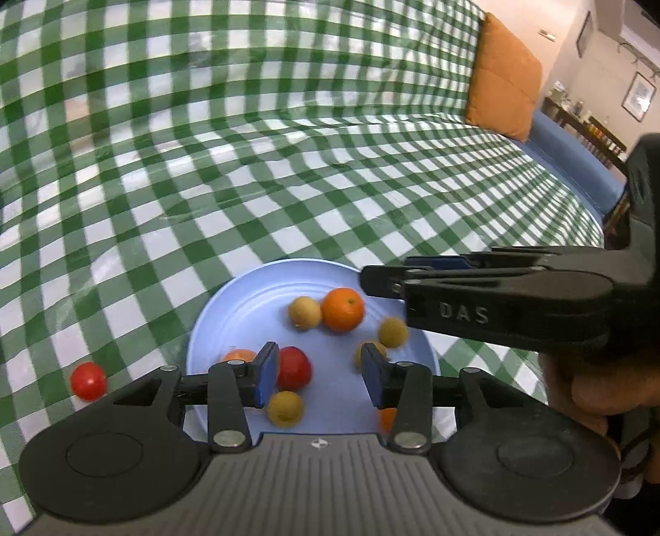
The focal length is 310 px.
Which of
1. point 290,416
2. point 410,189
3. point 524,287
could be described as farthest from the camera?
point 410,189

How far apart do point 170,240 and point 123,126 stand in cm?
21.0

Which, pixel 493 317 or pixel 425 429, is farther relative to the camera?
pixel 493 317

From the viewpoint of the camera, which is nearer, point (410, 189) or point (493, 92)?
point (410, 189)

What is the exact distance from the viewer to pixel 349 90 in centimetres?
52.3

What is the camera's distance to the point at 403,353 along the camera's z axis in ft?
0.84

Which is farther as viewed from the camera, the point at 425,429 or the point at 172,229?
the point at 172,229

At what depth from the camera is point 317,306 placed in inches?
9.70

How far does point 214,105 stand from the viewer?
1.288 ft

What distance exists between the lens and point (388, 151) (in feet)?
1.67

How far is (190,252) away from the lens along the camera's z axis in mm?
270

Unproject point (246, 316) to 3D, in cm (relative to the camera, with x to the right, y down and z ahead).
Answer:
(-6.2, 3.4, 24.3)

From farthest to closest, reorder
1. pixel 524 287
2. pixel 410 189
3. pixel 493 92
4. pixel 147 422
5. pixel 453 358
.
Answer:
pixel 493 92, pixel 410 189, pixel 453 358, pixel 524 287, pixel 147 422

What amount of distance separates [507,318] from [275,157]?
1.214ft

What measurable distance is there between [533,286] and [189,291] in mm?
246

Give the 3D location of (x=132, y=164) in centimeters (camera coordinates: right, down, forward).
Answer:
(-24.1, -14.0, 31.5)

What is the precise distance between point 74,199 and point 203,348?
252mm

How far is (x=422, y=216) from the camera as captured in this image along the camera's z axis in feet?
1.32

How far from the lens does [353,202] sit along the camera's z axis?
14.66 inches

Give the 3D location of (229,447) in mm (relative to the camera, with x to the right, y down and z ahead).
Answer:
(-20, 37, 56)

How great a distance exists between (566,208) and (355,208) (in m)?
0.76

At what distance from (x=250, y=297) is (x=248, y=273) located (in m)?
0.02

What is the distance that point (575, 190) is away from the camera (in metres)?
0.91
